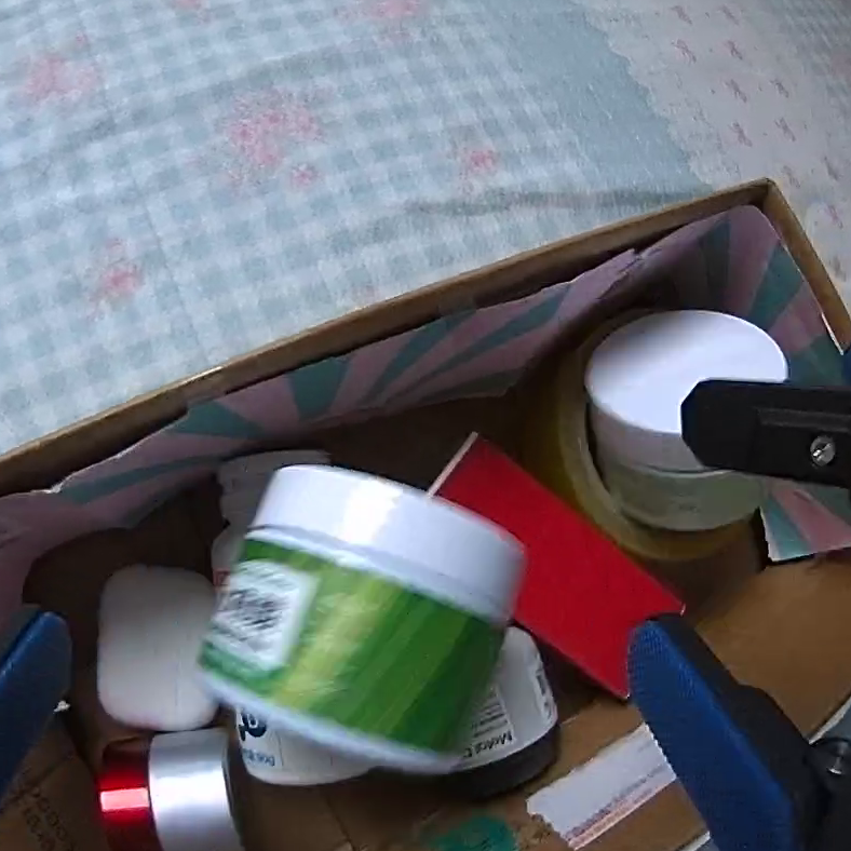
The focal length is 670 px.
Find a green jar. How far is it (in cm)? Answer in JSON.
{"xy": [363, 618], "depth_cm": 14.5}
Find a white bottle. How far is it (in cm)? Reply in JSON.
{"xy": [514, 715], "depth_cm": 18.2}
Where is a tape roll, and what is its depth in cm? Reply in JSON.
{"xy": [568, 456], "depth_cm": 21.2}
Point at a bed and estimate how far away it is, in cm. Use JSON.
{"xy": [136, 89], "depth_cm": 25.6}
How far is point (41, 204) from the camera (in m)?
0.24
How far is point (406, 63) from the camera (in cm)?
27.4
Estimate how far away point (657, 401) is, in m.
0.19
